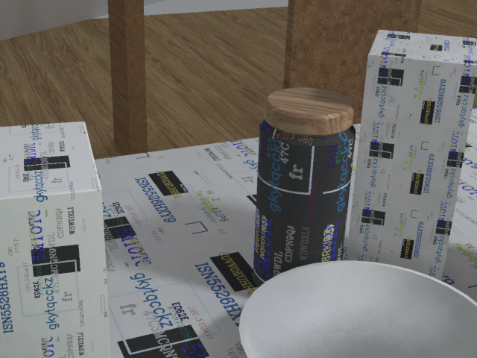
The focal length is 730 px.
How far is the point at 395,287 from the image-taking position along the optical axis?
0.513 metres

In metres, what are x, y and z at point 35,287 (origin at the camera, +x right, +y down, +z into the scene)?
(-0.096, 0.052, 0.345)

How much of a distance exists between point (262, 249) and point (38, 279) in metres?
0.218

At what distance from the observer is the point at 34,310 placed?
35.0cm

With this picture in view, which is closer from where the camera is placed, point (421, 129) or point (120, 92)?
point (421, 129)

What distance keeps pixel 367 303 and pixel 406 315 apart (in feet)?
0.091

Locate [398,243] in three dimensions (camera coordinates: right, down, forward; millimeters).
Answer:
(115, 46, 522)

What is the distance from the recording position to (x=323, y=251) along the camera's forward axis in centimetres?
51.7

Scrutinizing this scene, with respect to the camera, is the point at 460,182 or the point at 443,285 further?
the point at 460,182

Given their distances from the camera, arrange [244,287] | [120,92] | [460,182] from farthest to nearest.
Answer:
1. [120,92]
2. [460,182]
3. [244,287]

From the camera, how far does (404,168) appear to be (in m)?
0.498

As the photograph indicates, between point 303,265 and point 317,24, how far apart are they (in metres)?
1.870

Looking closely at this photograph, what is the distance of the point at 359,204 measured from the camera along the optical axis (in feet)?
1.698

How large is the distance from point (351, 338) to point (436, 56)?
19.7cm

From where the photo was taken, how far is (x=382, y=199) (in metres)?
0.511

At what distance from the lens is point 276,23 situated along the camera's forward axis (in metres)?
4.592

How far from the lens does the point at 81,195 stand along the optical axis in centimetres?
33.1

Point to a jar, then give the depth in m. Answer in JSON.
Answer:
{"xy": [302, 180], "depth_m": 0.490}
